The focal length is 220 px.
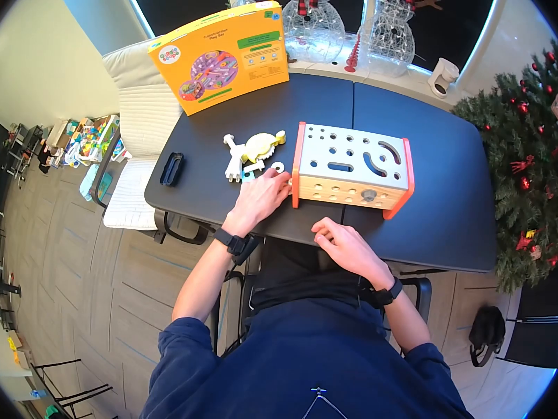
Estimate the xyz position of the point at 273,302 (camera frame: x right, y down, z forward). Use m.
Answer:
(-0.014, 0.250, 0.538)

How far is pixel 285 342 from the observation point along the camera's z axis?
0.383 metres

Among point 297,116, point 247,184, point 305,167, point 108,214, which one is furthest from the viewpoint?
point 108,214

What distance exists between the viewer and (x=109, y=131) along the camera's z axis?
1.373 m

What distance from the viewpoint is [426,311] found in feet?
1.329

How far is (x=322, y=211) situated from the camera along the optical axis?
52.5 cm

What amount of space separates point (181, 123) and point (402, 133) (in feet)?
2.517

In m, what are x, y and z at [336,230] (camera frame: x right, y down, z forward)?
(0.109, 0.040, 0.396)

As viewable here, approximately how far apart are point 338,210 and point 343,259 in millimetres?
173

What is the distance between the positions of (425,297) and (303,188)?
0.418m

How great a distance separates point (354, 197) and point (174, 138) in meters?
0.602

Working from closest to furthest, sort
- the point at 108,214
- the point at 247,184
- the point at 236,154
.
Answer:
the point at 247,184, the point at 236,154, the point at 108,214

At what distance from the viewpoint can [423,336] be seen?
0.297 meters

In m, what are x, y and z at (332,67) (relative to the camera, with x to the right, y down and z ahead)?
(0.359, -0.925, 1.147)

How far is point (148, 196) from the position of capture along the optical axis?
58.9cm

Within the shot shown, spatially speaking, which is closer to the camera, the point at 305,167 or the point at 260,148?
the point at 305,167

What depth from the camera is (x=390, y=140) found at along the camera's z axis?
0.401 meters

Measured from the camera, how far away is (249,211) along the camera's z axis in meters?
0.419

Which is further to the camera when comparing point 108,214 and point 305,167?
point 108,214

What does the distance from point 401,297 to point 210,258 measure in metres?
0.363

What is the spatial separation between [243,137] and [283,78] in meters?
0.278

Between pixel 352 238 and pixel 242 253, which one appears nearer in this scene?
pixel 352 238

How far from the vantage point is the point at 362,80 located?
3.715ft
